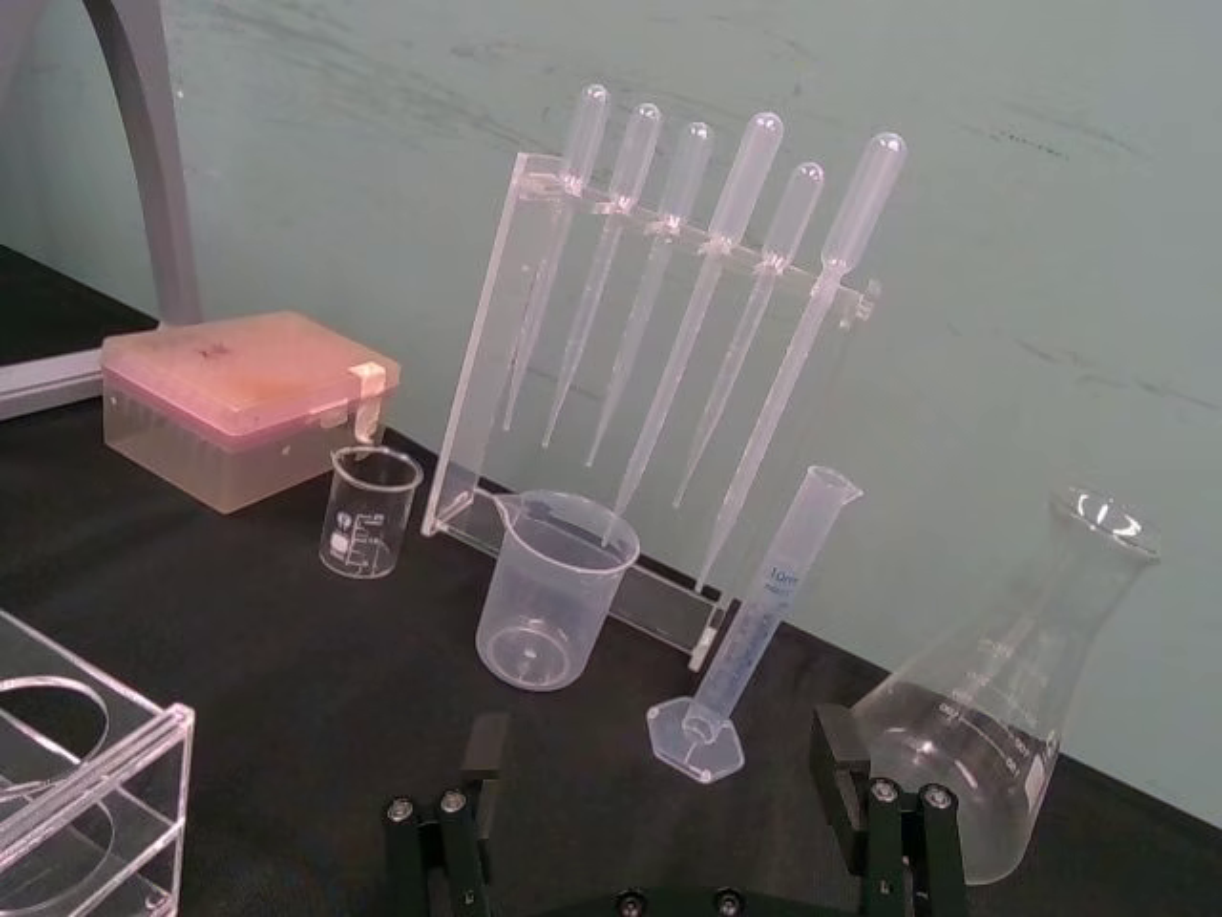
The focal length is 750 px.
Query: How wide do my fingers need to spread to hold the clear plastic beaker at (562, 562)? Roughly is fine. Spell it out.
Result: five centimetres
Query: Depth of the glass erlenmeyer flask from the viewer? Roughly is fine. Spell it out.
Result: twenty-eight centimetres
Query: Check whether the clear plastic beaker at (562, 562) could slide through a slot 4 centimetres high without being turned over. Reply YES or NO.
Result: NO
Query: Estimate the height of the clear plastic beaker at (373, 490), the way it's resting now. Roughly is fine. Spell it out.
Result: five centimetres
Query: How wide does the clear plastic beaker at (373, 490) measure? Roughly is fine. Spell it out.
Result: three centimetres
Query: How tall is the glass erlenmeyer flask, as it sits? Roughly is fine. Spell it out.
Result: fifteen centimetres
